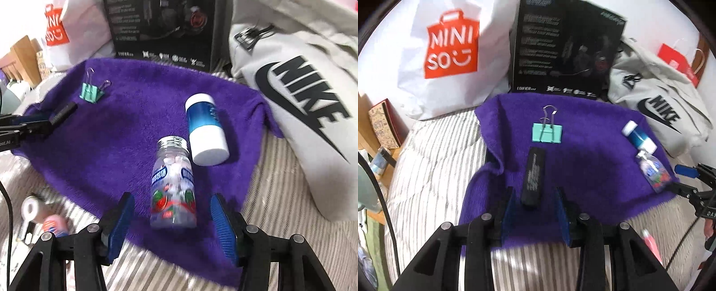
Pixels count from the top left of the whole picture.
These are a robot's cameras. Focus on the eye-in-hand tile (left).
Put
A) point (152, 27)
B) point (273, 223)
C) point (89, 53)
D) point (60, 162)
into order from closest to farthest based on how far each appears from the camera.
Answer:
point (273, 223)
point (60, 162)
point (152, 27)
point (89, 53)

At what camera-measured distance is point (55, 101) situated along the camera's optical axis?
22.4 centimetres

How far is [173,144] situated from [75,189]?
0.336 feet

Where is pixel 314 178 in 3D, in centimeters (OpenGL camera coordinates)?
(15.0, -3.3, -13.6)

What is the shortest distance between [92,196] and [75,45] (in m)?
0.31

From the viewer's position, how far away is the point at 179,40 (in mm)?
237

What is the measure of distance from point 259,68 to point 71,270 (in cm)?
31.3

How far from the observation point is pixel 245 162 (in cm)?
14.2

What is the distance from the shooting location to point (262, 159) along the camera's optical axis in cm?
17.9

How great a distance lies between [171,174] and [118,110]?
0.463ft

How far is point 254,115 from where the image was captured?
176mm

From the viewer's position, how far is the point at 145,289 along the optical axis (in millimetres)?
106

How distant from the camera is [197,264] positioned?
113 millimetres

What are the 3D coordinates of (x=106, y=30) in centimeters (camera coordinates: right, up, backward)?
(-14.6, 24.1, -26.0)

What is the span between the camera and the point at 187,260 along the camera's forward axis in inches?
4.54

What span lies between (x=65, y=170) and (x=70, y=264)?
114 mm

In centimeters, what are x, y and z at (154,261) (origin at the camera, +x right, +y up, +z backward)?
(-2.1, -10.4, -12.3)

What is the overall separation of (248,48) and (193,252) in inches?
9.52

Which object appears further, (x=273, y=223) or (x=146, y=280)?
(x=273, y=223)

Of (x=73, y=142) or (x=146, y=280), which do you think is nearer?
(x=146, y=280)

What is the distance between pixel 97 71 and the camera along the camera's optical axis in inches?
10.24

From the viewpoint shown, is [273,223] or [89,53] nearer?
[273,223]

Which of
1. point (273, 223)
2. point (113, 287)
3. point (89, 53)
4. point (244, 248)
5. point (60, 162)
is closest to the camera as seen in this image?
point (244, 248)
